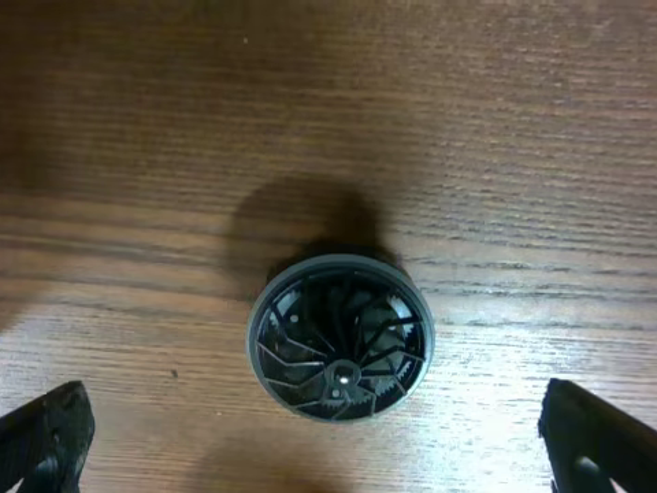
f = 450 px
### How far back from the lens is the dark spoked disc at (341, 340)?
Approx. 4.7 inches

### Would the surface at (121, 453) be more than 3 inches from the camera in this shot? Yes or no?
Yes

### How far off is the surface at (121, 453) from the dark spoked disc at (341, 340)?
Approx. 4.1 inches

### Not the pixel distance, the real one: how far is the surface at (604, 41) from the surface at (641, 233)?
Approx. 2.3 inches

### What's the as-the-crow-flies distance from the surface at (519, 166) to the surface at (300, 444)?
Approx. 4.7 inches

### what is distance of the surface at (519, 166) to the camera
Approx. 5.2 inches

